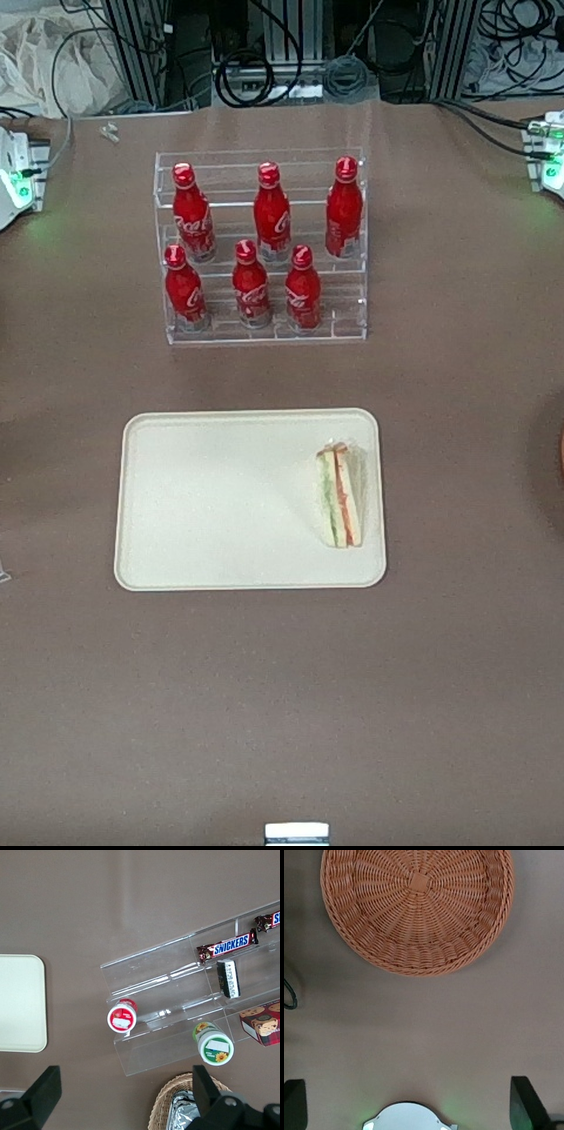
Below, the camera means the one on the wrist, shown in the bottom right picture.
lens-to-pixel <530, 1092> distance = 134 mm
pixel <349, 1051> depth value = 719 mm
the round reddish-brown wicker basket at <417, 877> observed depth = 556 mm
